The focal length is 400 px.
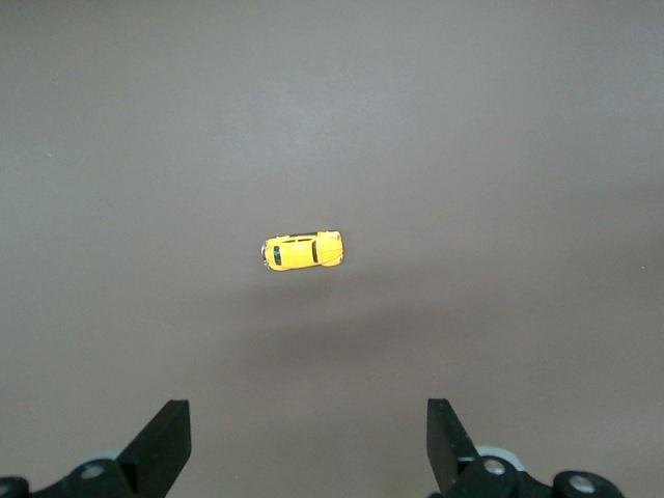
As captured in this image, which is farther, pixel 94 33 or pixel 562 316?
pixel 562 316

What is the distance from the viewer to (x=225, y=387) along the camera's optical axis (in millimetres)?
586

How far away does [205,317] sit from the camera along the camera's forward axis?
0.568m

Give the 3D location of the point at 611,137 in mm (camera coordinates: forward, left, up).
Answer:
(540, -375, 157)

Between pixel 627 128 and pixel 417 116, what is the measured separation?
28.7cm

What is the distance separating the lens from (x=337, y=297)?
56.8 cm

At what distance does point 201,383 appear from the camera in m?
0.584

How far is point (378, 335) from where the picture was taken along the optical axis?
0.580 m

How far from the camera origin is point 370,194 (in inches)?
21.45

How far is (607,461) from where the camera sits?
24.60 inches

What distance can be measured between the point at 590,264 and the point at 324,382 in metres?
0.420

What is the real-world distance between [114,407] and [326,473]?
1.089 ft

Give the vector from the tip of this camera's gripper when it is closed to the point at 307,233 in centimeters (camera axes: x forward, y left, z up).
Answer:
(38.7, 2.7, 8.9)

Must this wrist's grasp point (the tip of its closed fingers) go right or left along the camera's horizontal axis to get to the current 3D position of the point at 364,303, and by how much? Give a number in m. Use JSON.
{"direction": "right", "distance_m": 0.052}

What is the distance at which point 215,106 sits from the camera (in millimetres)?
519

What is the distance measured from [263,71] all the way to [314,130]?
0.324 feet

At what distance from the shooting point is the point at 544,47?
1.698 ft

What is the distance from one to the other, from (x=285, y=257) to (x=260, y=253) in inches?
1.84

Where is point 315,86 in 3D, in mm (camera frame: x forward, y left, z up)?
(519, 25, 216)

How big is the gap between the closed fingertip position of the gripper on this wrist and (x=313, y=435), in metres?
0.488

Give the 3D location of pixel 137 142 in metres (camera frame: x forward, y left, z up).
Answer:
(0.524, 0.259, 0.145)

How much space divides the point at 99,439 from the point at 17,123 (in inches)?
17.95

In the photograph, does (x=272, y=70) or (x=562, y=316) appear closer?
(x=272, y=70)

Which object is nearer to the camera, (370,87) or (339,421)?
(370,87)

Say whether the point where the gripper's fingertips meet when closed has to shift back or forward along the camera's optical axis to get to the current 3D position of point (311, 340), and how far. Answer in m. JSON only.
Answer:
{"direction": "forward", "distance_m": 0.414}
